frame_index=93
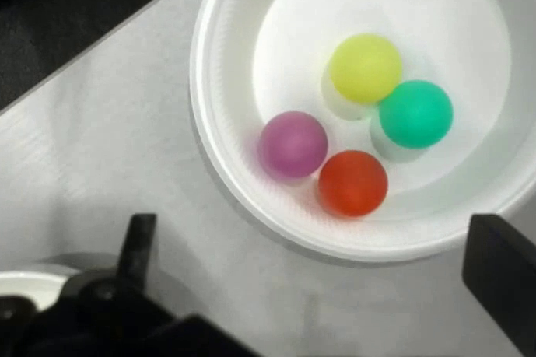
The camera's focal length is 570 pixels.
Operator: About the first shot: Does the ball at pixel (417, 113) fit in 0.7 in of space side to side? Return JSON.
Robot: {"value": false}
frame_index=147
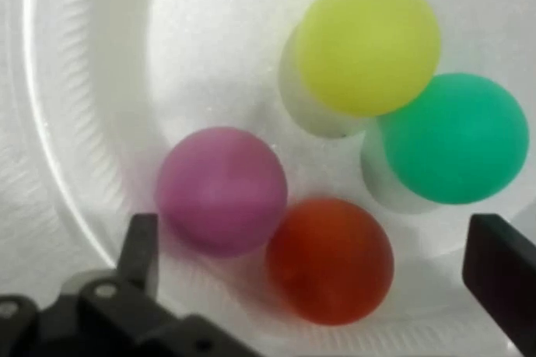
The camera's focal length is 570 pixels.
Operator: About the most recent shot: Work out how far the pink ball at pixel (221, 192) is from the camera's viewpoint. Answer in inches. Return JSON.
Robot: {"value_in": 6.1}
